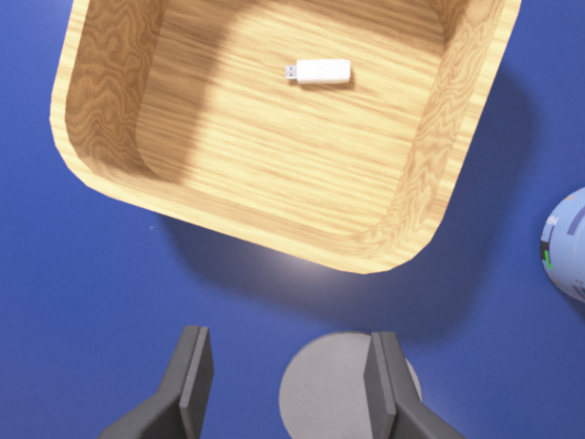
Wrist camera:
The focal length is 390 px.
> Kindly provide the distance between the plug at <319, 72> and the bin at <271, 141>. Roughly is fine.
It's about 5 cm.
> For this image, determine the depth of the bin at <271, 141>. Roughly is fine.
That's 24 cm.
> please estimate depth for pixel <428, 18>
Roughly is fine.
Close to 23 cm.
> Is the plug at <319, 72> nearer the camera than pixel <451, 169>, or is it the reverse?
Pixel <451, 169> is closer to the camera.
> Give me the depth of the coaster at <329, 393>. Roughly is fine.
Estimated at 26 cm.
